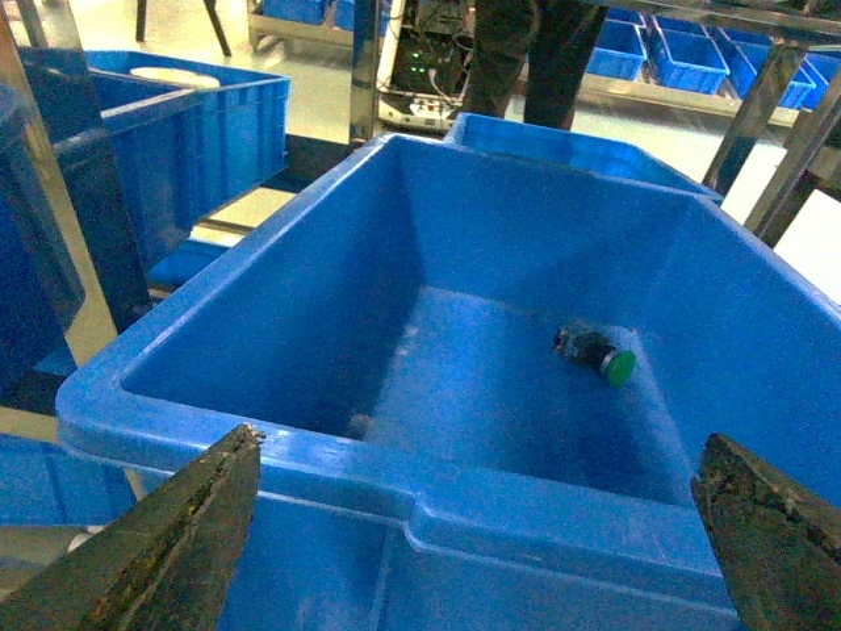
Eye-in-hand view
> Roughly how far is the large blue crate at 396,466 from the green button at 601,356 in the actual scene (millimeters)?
They're about 399 millimeters apart.
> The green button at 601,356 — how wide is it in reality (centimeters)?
Somewhere near 3.9 centimeters.
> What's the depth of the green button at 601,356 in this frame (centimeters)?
Maybe 51.2 centimeters.
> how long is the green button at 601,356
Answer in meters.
It's 0.080 meters long.
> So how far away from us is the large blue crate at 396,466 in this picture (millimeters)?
Roughly 155 millimeters from the viewpoint.
